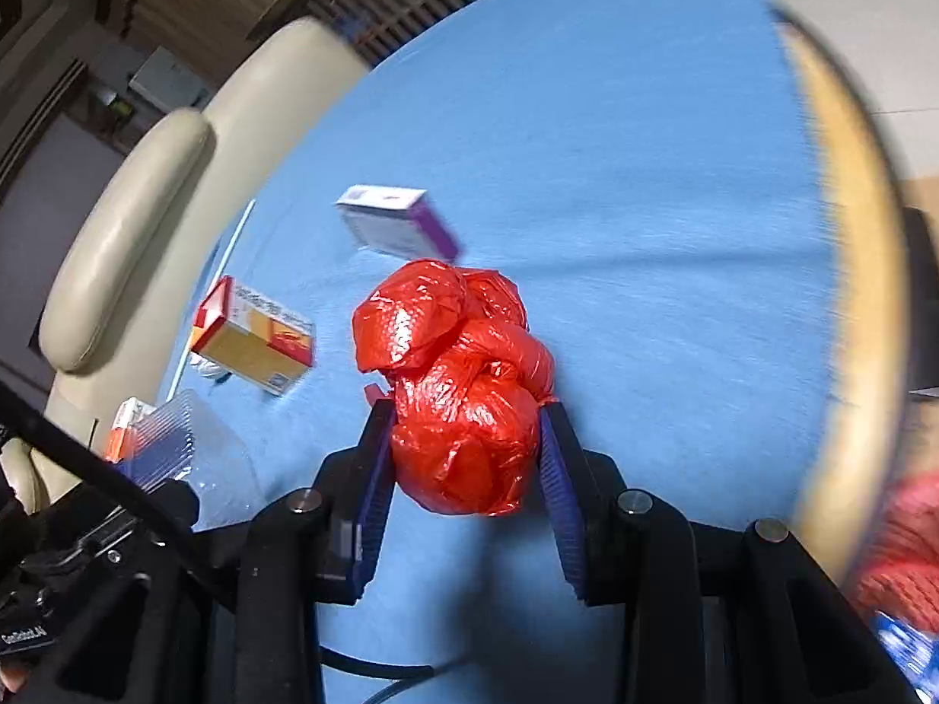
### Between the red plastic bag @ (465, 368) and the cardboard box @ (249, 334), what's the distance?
approximately 22.0 centimetres

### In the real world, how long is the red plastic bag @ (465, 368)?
approximately 7.3 centimetres

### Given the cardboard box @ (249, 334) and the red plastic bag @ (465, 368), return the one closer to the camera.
the red plastic bag

